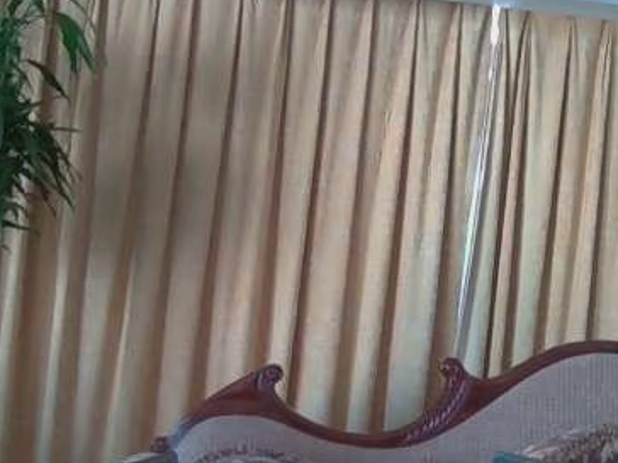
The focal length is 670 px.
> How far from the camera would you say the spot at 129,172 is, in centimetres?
I'd estimate 263.9 cm.
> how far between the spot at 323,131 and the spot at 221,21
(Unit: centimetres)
It comes to 58.7 cm.
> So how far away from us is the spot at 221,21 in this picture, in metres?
Close to 2.721 m.
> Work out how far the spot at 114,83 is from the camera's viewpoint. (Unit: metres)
Roughly 2.673 m from the viewpoint.
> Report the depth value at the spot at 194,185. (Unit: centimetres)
Depth: 264.7 cm.
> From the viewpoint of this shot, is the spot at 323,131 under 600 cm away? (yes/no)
yes
